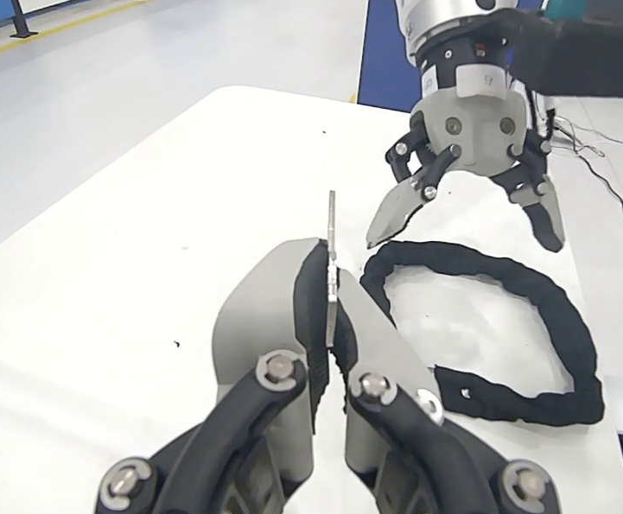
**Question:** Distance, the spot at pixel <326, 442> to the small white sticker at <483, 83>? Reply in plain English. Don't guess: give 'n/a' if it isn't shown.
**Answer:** roughly 263 millimeters

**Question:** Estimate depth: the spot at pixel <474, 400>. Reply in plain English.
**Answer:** Roughly 303 millimeters from the viewpoint.

